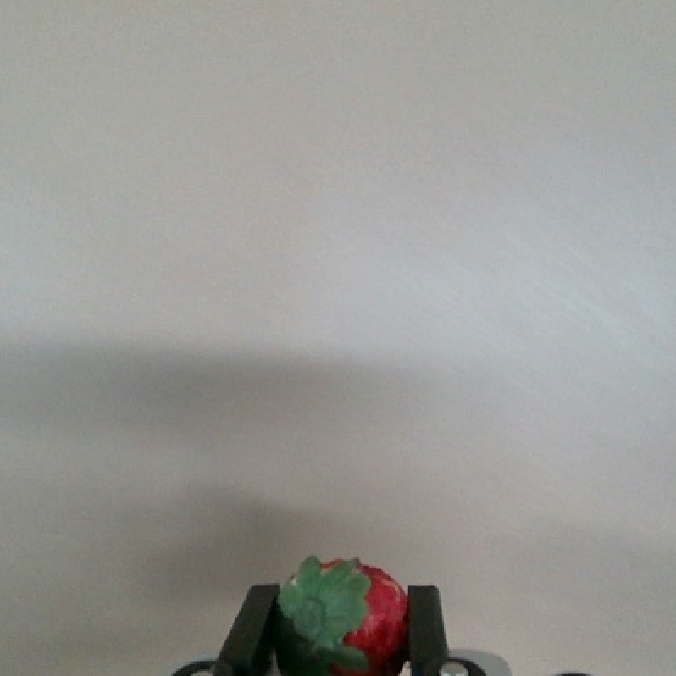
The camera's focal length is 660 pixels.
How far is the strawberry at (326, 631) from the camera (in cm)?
13.9
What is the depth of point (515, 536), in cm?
26.0
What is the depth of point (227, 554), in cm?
26.0
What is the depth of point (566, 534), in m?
0.260
